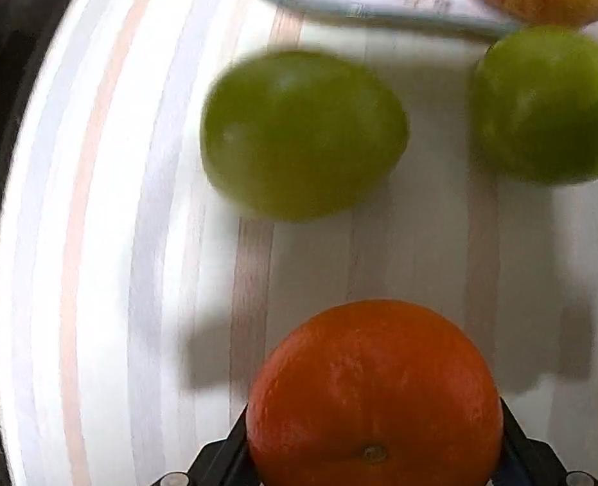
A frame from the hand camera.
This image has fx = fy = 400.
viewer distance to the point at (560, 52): 9 cm
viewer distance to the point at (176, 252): 14 cm
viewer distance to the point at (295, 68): 10 cm
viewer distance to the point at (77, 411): 14 cm
